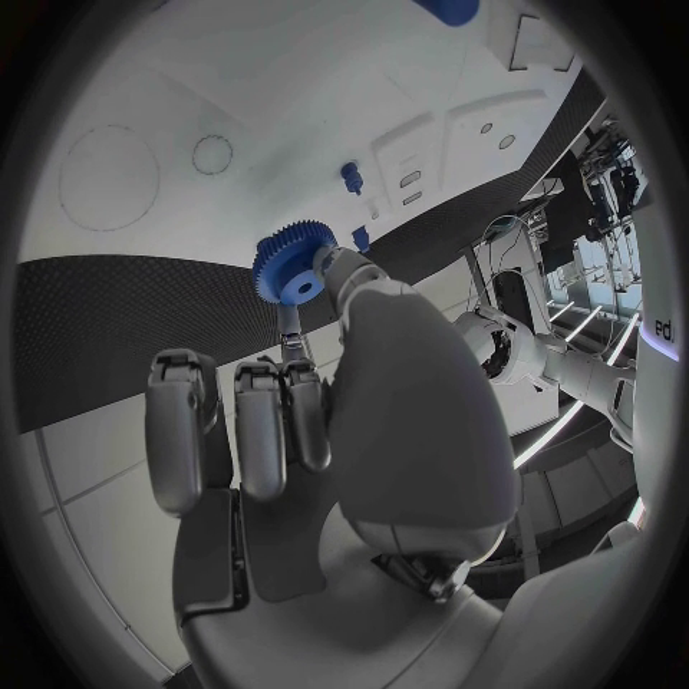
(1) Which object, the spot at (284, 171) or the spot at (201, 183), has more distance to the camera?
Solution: The spot at (284, 171).
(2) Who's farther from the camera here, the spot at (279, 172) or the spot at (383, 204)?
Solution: The spot at (383, 204).
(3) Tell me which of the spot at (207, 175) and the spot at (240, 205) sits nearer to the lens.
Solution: The spot at (207, 175).
